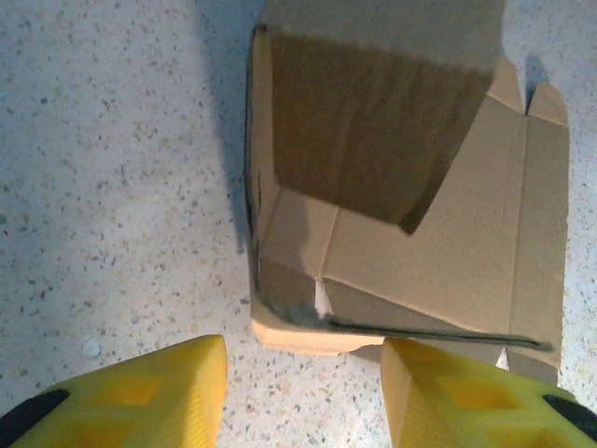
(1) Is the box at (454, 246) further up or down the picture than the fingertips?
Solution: Up
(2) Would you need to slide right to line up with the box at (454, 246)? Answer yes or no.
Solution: Yes
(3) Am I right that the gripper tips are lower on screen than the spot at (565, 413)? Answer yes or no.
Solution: No
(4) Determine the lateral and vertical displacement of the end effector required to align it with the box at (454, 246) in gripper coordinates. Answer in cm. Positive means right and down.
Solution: (10.1, 5.1)
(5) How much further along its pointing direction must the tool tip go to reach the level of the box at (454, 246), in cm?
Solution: 14.3
